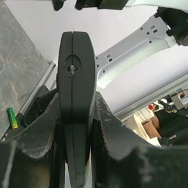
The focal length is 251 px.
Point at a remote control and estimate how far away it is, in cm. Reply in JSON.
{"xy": [76, 95], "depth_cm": 8.6}
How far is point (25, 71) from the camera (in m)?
0.650
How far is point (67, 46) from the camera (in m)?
0.093
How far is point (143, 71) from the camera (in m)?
0.869
